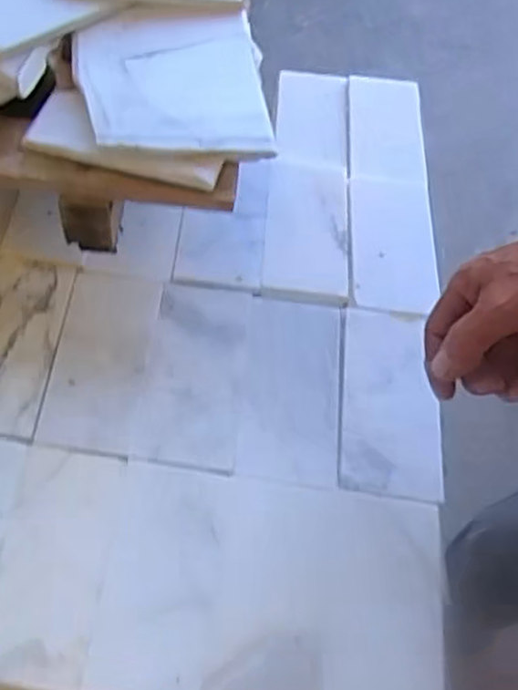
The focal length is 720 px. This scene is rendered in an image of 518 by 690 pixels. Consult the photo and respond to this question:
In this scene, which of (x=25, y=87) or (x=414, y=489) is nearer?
(x=25, y=87)

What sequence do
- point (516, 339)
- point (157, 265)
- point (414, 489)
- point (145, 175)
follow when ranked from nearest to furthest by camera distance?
point (516, 339), point (145, 175), point (414, 489), point (157, 265)

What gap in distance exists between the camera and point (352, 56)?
6.497 ft

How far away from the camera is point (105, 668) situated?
0.48m

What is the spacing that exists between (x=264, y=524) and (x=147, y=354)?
0.516 feet

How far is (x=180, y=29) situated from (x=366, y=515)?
1.269 feet

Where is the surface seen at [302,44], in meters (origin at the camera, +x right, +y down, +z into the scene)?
(0.121, -0.846, 1.945)

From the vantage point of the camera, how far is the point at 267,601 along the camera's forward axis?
515mm

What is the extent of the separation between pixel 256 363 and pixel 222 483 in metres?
0.10

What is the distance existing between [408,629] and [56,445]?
0.885 ft

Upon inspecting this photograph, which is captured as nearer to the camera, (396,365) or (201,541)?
(201,541)

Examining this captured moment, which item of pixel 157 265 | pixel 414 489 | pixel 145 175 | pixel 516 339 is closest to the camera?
pixel 516 339

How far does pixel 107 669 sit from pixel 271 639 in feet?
0.35

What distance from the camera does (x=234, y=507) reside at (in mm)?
541

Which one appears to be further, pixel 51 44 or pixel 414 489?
pixel 414 489

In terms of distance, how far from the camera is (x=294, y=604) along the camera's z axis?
516mm

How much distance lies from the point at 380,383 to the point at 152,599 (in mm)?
232

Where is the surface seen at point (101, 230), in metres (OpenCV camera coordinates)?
(-0.118, -0.087, 0.525)

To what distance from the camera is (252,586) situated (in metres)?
0.52

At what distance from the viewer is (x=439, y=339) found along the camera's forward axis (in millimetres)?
466

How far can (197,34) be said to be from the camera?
532mm

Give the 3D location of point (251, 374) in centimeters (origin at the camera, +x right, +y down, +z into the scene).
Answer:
(-0.8, 2.0, 58.4)

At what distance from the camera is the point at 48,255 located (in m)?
0.61
